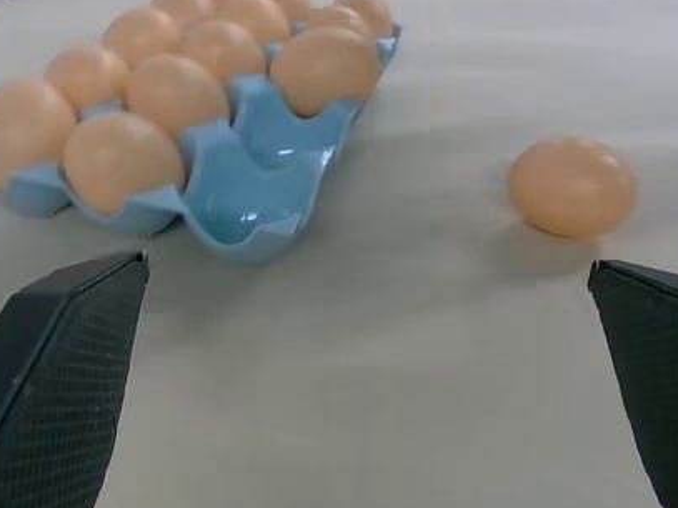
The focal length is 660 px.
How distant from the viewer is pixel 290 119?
10.12 inches

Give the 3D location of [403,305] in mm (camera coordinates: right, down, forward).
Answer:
(22, 17, 226)

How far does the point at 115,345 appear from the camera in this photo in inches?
3.42

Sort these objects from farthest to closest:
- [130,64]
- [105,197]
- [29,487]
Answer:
[130,64] → [105,197] → [29,487]

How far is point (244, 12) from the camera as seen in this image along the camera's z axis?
0.311m

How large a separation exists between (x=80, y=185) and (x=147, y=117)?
0.127ft

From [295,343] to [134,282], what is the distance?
0.384ft

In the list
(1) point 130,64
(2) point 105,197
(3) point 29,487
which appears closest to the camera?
(3) point 29,487

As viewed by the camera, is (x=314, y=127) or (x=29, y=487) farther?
(x=314, y=127)

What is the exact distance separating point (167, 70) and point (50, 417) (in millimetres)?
194

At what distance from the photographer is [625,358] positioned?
93 mm

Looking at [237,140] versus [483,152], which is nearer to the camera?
[237,140]

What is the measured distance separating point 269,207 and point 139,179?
1.76 inches

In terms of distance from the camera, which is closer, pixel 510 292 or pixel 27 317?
pixel 27 317

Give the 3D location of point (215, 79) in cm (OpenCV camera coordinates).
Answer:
(-5.0, -7.1, 26.6)

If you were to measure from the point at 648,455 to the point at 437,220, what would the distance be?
7.43 inches

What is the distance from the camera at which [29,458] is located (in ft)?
0.209

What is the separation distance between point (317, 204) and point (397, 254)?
4.6cm

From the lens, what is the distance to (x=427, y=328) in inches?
8.53

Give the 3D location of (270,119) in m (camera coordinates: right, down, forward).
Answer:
(-0.027, -0.053, 0.258)

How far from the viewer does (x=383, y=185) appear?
292 millimetres

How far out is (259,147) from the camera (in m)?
0.252

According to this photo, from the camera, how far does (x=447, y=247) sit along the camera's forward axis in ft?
0.838
